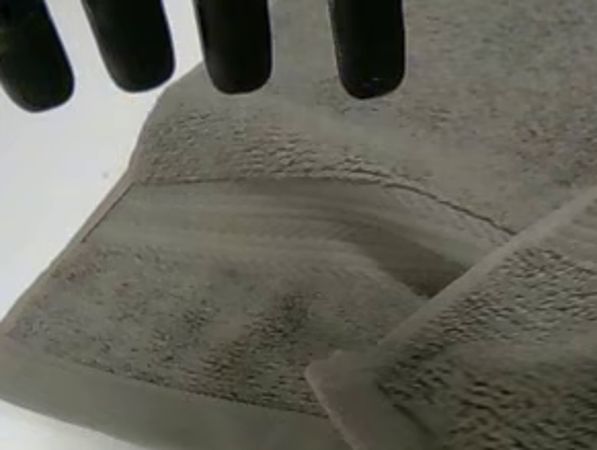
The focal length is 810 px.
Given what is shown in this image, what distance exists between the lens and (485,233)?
0.779 feet

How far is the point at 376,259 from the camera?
251mm

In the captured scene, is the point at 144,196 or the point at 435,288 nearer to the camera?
the point at 435,288

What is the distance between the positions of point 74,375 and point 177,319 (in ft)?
0.130

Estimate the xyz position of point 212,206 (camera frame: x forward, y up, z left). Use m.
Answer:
(0.302, 0.006, 0.031)

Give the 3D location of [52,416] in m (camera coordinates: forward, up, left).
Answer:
(0.269, -0.063, 0.081)

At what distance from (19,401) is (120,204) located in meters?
0.087

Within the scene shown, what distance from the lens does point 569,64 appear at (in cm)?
28.1

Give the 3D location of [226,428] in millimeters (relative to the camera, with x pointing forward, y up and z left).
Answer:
(231, -59, 21)

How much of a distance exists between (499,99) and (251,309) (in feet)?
0.371

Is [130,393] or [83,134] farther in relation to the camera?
[83,134]

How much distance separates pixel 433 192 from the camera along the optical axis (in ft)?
0.846

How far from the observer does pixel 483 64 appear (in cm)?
30.1

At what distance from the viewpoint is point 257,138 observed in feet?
1.013

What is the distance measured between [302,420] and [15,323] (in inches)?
5.23

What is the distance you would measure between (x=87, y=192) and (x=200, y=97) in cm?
7.6

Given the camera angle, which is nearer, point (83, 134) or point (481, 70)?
point (481, 70)

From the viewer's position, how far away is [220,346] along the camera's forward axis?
25.5cm

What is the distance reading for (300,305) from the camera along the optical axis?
253mm

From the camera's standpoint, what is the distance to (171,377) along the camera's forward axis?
10.05 inches
